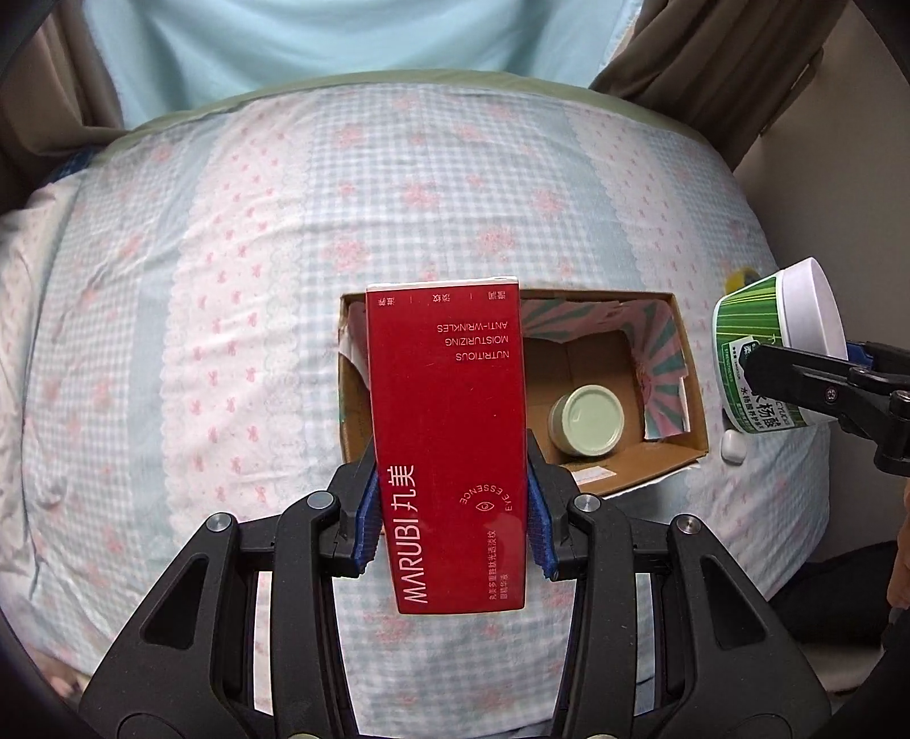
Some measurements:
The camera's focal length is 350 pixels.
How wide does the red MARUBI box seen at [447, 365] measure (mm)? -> roughly 38 millimetres
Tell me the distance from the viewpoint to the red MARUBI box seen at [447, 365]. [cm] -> About 8.6 centimetres from the camera.
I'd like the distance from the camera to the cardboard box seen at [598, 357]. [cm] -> About 36.9 centimetres.
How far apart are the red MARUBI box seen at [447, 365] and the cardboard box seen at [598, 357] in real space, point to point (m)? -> Looks like 0.326 metres.
